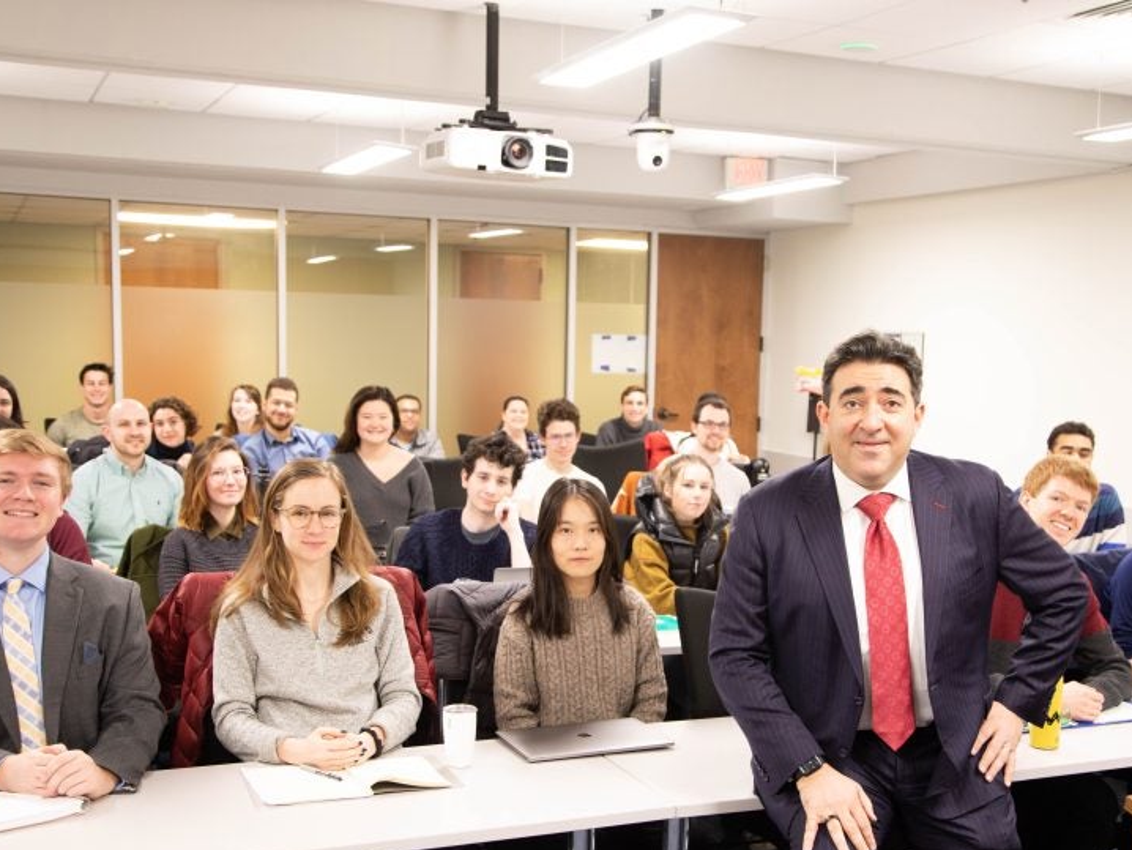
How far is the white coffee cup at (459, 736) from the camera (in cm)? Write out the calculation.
Opposite edges: (459, 703), (459, 768)
Physical size: about 13.5 cm
Apparent size = 768 - 703 = 65 px
Focal length: about 1300 px
Distance = focal length * physical size / apparent size = 1300 * 13.5 / 65 = 270.0 cm
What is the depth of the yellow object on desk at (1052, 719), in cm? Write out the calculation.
Opposite edges: (1057, 681), (1052, 750)
Physical size: about 15.4 cm
Apparent size = sqrt((1057 - 1052)^2 + (750 - 681)^2) = 69 px
Distance = focal length * physical size / apparent size = 1300 * 15.4 / 69 = 290.1 cm
